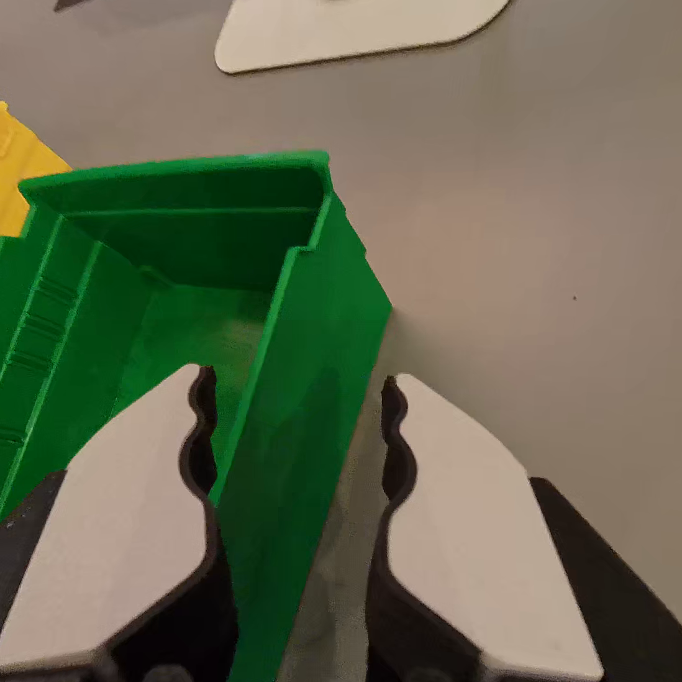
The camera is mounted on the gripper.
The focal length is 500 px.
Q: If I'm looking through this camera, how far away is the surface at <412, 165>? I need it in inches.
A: Around 11.7 inches.
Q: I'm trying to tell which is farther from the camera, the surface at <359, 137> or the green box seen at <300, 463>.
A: the surface at <359, 137>
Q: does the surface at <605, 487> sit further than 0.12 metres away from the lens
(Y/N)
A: Y
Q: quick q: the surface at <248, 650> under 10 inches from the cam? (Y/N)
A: Y
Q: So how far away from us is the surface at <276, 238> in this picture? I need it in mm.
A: The camera is 240 millimetres from the surface at <276, 238>.
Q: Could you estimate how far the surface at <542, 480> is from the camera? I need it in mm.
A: 92 millimetres or so.
